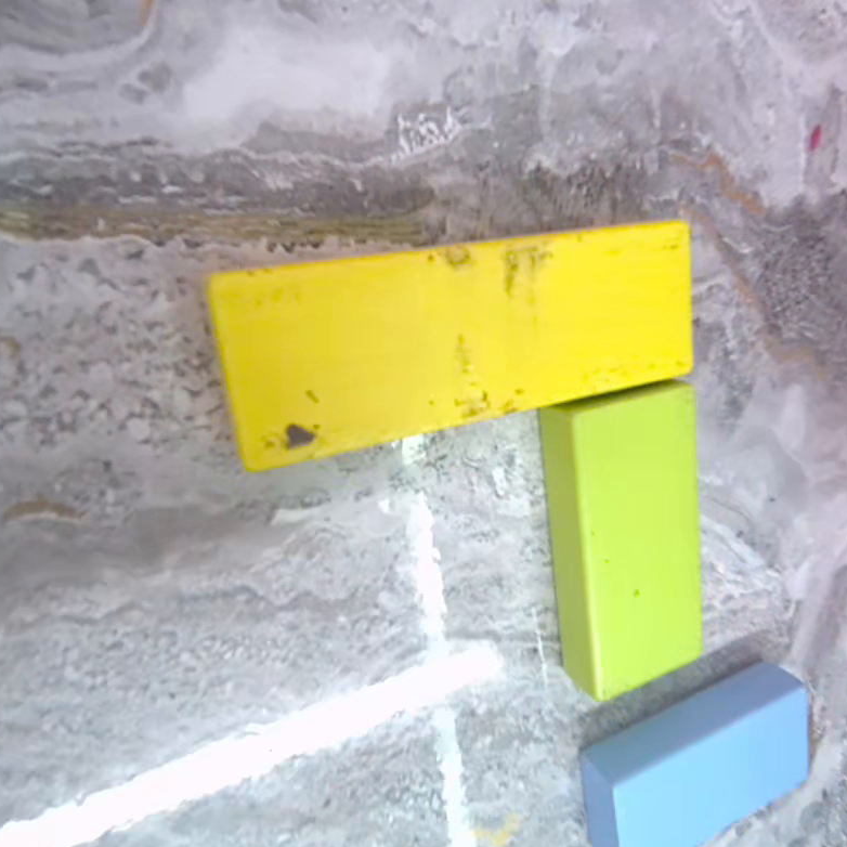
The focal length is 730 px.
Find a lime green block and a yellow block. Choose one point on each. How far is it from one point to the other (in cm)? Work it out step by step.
Lime green block: at (625, 532), depth ≈ 15.0 cm
Yellow block: at (452, 340), depth ≈ 12.5 cm
Offset in the image plane ≈ 4.7 cm
Depth offset = 15.0 - 12.5 = 2.5 cm
Distance = √(offset in the image plane² + depth offset²) = √(4.7² + 2.5²) = 5.3 cm
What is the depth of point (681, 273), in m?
0.144
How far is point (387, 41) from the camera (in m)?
0.124
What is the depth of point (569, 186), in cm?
14.5
